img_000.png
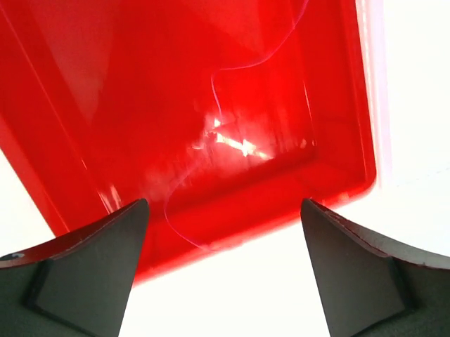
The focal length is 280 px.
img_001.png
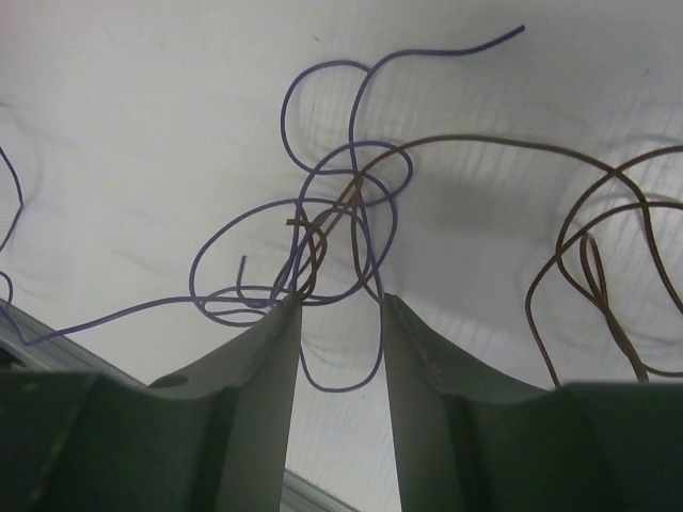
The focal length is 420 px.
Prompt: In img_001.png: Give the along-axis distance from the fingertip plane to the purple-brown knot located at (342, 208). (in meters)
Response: 0.060

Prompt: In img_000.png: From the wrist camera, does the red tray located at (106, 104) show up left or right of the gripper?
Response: left

